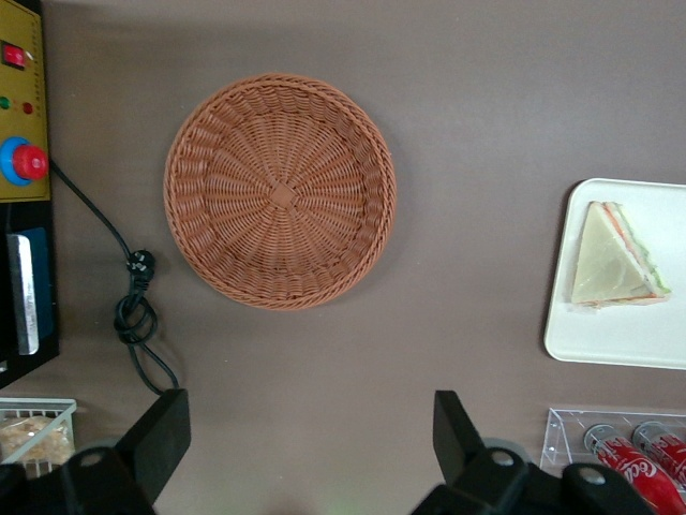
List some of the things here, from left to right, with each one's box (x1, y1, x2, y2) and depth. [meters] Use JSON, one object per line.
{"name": "yellow control box", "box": [0, 0, 50, 203], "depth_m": 0.499}
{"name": "white plastic basket", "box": [0, 398, 77, 479], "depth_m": 0.625}
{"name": "packaged bread", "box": [0, 416, 74, 465], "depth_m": 0.623}
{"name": "round wicker basket", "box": [164, 74, 396, 310], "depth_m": 0.564}
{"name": "clear plastic tray", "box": [539, 409, 686, 476], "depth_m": 0.635}
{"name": "white rectangular plate", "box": [545, 178, 686, 369], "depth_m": 0.606}
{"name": "sandwich", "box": [571, 202, 670, 308], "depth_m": 0.584}
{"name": "red soda can", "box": [584, 425, 686, 515], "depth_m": 0.579}

